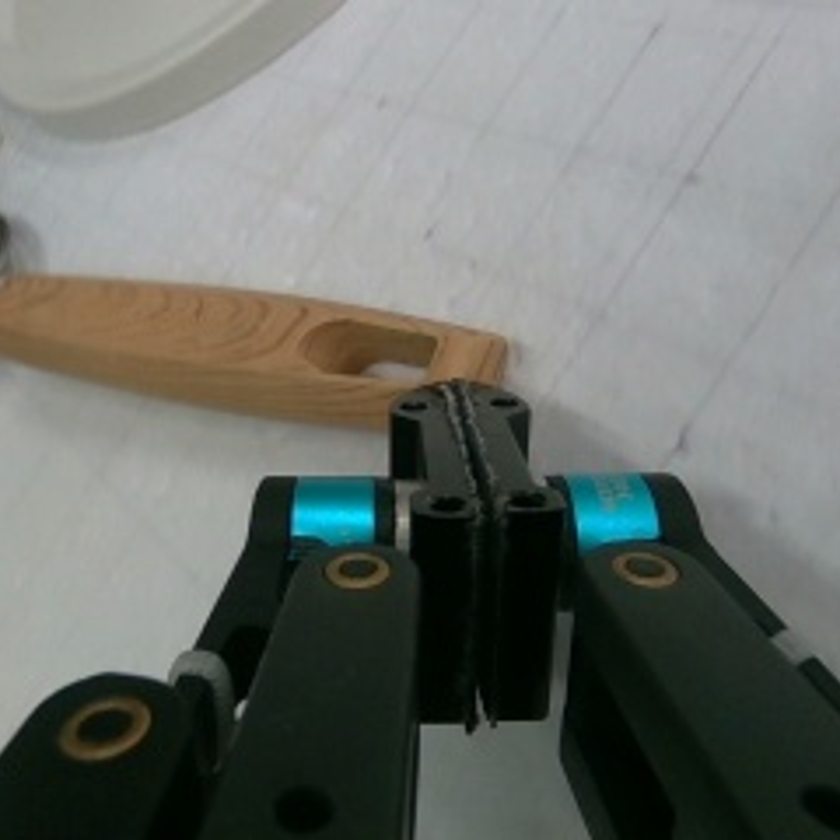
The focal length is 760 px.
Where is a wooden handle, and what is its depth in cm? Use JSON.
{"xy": [267, 355], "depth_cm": 12.8}
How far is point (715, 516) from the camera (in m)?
0.092
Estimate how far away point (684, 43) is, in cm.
11.7
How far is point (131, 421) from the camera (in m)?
0.159
